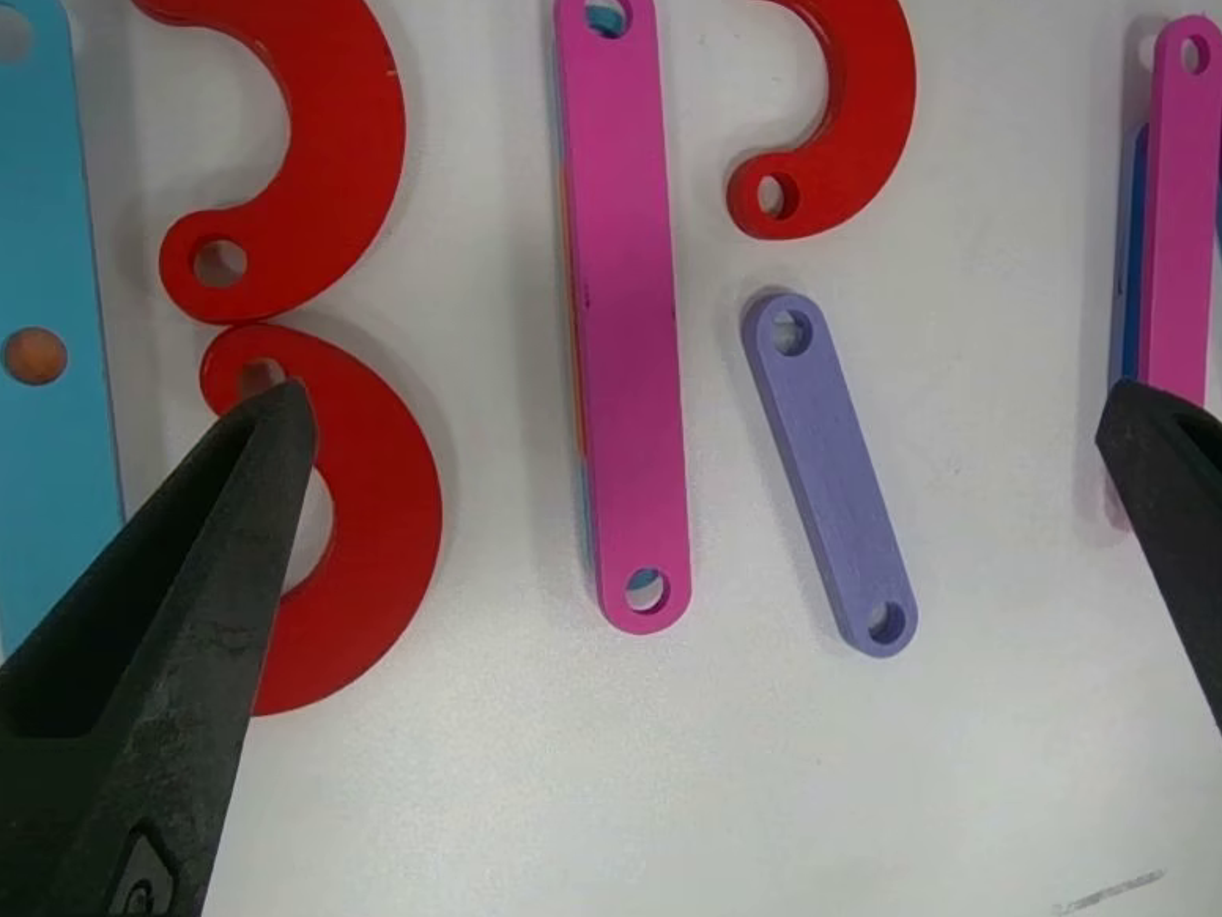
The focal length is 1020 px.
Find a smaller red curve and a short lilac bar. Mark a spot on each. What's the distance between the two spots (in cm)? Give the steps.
Smaller red curve: pixel (841, 68), depth: about 21.7 cm
Short lilac bar: pixel (829, 473), depth: about 22.4 cm
Difference across the image: about 8.7 cm
Depth difference = 22.4 - 21.7 = 0.7 cm
Distance = sqrt(difference across the image^2 + depth difference^2) = sqrt(8.7^2 + 0.7^2) = 8.7 cm
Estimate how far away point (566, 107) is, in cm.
19.5
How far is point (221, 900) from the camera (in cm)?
19.4
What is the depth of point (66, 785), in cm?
6.9
